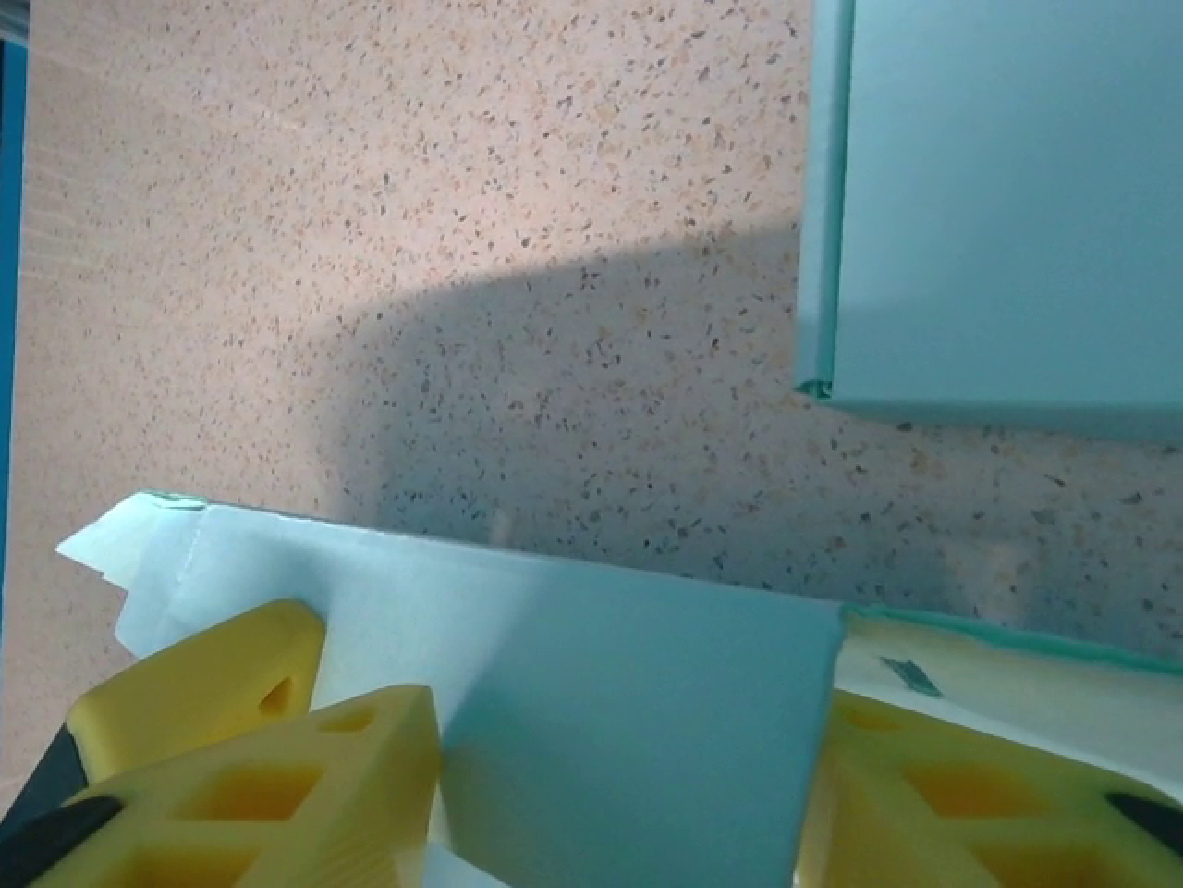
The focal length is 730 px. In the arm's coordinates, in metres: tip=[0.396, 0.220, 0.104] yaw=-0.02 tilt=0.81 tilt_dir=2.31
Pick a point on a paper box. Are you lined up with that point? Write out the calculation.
Paper box: at (991, 258)
Where the gripper would land if lowered vertically: (605, 720)
Offset right in the picture ≈ 0.041 m
Offset up in the picture ≈ 0.066 m
Picture right, in the arm's axes = (cos(yaw), sin(yaw)) = (cos(-0.02), sin(-0.02)) = (1.000, -0.020)
Picture up, in the arm's axes = (-sin(yaw), cos(yaw)) = (0.020, 1.000)
Move = offset right × picture right + offset up × picture up = 0.041 × (1.000, -0.020) + 0.066 × (0.020, 1.000) = (0.042, 0.065) m
Target = tip + move = (0.396, 0.220) + (0.042, 0.065) = (0.438, 0.285) m
Length of the move = √(0.042² + 0.065²) = 0.077 m
Lined up (within 0.02 m)? 0.077 ≥ 0.02, so no
